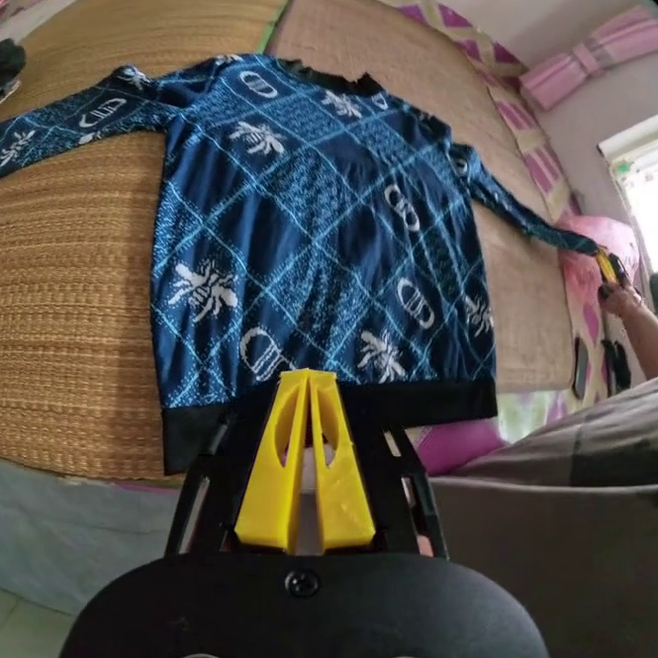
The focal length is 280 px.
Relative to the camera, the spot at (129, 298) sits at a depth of 26.0 centimeters.
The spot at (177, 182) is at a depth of 29.5 centimeters.
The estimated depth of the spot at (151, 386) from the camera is 25.3 centimeters.
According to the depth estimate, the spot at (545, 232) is 65.3 centimeters from the camera.
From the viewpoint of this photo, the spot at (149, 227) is 28.3 centimeters away.
